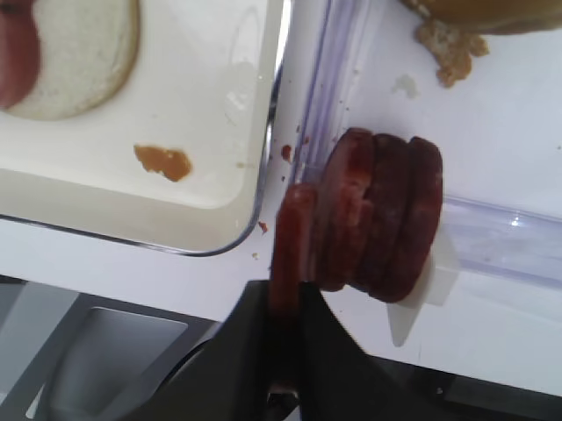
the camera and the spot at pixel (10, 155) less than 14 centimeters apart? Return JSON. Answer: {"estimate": false}
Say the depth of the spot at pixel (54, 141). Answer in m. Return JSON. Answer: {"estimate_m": 0.19}
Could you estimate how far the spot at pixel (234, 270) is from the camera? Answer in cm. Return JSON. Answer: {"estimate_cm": 22}
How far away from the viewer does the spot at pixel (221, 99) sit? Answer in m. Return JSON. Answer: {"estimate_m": 0.18}
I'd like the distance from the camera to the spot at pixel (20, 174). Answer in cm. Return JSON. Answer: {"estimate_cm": 20}
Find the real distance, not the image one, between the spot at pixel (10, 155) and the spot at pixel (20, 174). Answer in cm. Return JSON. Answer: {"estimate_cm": 1}
